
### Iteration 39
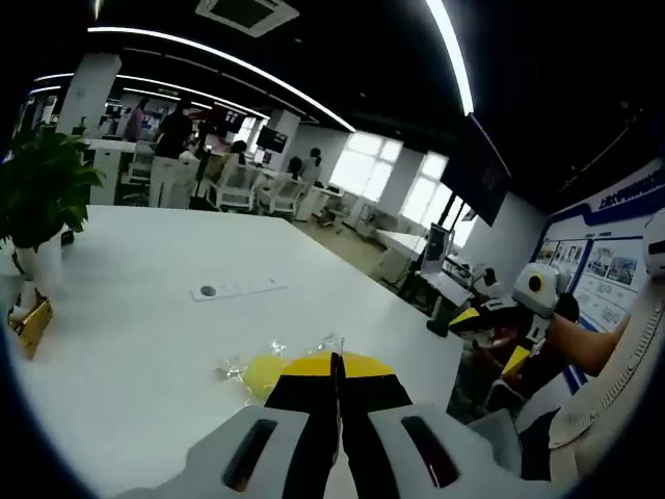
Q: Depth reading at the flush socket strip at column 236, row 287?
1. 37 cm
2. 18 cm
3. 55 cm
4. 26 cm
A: 3
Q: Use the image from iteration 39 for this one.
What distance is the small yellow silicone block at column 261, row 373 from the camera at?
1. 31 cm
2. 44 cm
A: 1
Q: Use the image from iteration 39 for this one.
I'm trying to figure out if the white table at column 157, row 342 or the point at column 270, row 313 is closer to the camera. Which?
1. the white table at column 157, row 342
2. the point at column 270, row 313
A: 1

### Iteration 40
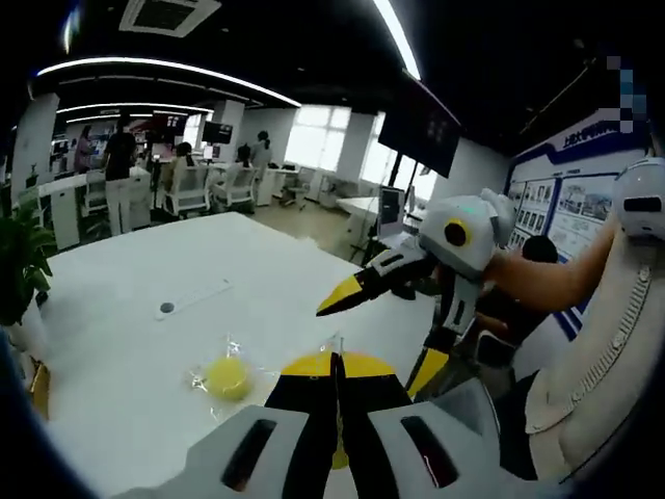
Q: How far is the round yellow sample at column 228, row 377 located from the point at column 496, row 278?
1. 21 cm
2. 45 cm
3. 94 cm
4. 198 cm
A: 2

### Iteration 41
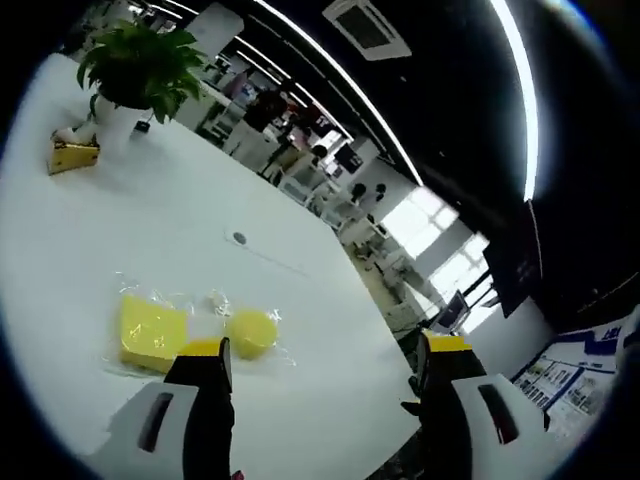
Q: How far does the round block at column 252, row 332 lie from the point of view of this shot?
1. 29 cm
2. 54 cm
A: 1
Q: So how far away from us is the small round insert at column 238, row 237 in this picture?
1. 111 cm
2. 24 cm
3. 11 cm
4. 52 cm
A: 4
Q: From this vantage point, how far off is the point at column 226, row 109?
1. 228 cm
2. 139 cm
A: 1
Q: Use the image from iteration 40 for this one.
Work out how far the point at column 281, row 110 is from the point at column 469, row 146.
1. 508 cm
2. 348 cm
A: 1
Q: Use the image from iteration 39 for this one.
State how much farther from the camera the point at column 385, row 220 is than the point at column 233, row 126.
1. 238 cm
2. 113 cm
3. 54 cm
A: 1

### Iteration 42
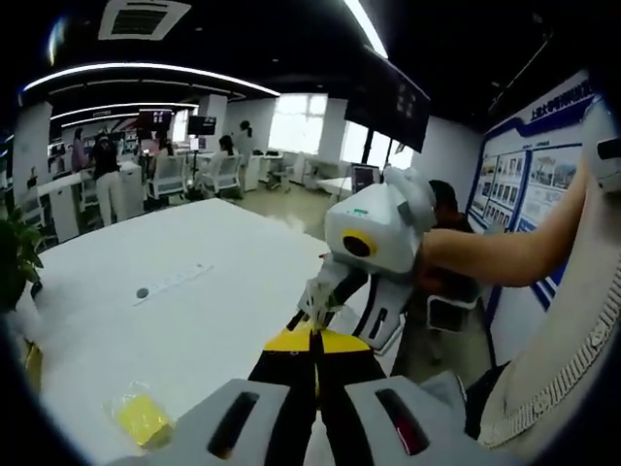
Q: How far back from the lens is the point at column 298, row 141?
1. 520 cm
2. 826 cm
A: 1
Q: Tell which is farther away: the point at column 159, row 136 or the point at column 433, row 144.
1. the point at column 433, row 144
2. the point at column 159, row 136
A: 1
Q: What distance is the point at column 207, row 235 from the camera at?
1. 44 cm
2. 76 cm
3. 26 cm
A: 2
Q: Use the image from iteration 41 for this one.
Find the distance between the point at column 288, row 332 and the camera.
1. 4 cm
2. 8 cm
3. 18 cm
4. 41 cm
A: 4

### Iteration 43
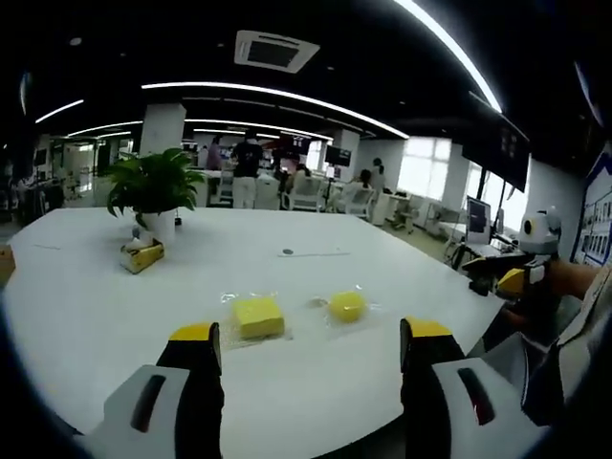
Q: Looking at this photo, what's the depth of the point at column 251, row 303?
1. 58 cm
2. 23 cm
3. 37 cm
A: 3
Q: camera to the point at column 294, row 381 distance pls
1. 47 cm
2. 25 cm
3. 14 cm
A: 2
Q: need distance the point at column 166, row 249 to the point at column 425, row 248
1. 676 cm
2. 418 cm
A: 2
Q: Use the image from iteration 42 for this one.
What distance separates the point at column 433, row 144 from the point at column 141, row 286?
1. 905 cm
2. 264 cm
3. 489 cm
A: 3
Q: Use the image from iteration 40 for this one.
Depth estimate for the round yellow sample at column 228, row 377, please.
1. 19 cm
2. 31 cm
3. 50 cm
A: 2
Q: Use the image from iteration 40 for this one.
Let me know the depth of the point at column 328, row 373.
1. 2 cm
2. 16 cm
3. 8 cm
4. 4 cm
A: 3
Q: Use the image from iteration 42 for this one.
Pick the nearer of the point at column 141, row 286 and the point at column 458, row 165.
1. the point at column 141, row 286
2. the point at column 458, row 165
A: 1
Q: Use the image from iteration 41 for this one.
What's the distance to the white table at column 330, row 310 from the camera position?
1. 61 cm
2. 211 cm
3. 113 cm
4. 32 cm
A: 1
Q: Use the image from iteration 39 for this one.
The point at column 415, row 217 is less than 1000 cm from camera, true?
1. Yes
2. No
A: 1
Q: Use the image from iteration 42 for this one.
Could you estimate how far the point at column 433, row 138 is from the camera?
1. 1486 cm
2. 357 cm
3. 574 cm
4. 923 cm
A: 2
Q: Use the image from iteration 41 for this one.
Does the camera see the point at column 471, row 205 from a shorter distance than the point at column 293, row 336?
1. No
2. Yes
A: 1
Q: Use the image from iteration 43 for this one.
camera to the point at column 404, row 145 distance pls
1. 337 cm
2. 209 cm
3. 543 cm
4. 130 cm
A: 3
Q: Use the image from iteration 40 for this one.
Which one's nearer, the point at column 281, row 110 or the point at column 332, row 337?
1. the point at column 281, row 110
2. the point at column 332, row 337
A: 2
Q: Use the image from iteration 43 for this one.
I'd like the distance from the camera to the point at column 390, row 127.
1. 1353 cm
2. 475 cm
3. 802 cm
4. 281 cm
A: 2
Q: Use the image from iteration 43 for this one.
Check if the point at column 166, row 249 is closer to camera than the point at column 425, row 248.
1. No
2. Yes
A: 2
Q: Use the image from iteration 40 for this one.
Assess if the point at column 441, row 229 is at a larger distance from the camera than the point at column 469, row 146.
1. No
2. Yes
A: 1
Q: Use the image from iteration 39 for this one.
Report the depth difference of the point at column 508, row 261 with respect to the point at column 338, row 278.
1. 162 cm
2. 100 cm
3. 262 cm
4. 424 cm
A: 3
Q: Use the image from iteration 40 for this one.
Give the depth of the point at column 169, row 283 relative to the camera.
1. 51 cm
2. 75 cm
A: 1
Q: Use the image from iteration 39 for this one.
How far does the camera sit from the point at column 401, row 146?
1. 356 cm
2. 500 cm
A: 2
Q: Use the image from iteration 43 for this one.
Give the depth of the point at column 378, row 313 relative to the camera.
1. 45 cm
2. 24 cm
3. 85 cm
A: 1
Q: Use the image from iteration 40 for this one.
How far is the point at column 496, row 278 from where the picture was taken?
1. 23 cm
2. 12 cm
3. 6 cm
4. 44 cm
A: 1
